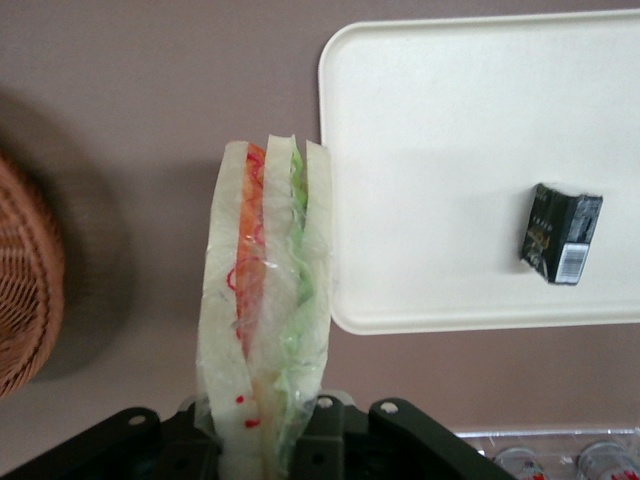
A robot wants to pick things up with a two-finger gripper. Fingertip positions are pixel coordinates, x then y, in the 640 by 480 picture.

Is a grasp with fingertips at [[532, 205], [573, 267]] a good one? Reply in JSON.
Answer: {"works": false, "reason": "slips"}

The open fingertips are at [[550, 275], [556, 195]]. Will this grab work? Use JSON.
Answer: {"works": false, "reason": "finger_hits_object"}

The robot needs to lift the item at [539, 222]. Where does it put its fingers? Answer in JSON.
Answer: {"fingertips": [[541, 280], [567, 179]]}

